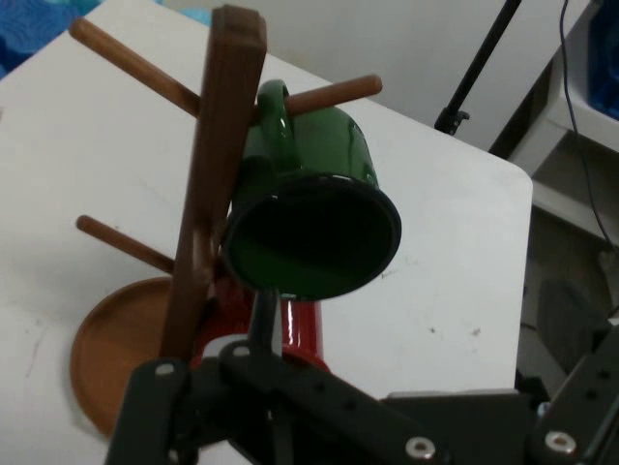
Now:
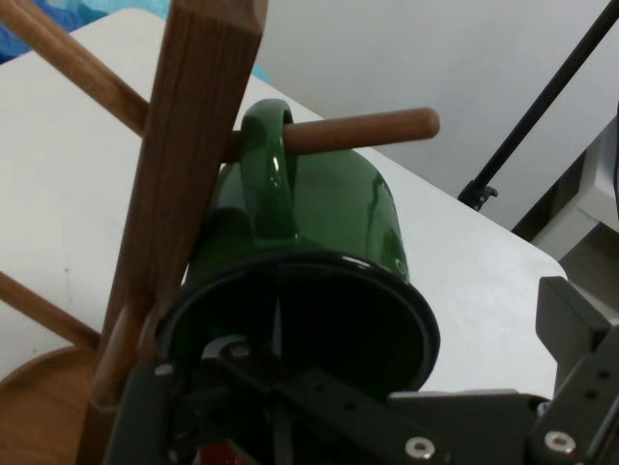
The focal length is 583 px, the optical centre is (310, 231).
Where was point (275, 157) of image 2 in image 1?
[281, 118]
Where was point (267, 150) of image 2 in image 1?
[276, 115]
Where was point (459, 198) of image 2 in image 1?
[436, 126]
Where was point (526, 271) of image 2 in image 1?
[494, 181]
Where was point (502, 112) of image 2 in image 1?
[468, 38]
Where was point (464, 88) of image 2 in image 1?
[431, 20]
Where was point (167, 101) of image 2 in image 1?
[213, 95]
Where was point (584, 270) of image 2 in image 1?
[561, 176]
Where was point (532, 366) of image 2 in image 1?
[502, 257]
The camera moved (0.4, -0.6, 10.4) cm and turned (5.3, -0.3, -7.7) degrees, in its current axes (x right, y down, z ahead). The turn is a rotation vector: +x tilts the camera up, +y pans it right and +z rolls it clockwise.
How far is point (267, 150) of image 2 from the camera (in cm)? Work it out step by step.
Same point in image 1: (276, 115)
Lens distortion: small
Without the rotation = (276, 115) rotated by (-5.3, 0.3, 7.7) degrees = (292, 167)
Parallax in x = 292 - 267 = 25 px
Pixels from centre = 292 - 310 = -18 px
Depth = (focal length * move right - pixels from centre * move ahead) / parallax = (583 * 0.4 - (-18) * 10.4) / 25 = (233.2 - (-187.2)) / 25 = 420.4 / 25 = 16.8 cm
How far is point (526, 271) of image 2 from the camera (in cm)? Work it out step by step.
Same point in image 1: (494, 181)
Lens distortion: small
Without the rotation = (494, 181) rotated by (-5.3, 0.3, 7.7) degrees = (498, 260)
Parallax in x = 498 - 526 = -28 px
Pixels from centre = 498 - 310 = 188 px
Depth = (focal length * move right - pixels from centre * move ahead) / parallax = (583 * 0.4 - 188 * 10.4) / (-28) = (233.2 - 1955.2) / (-28) = -1722 / (-28) = 61.5 cm
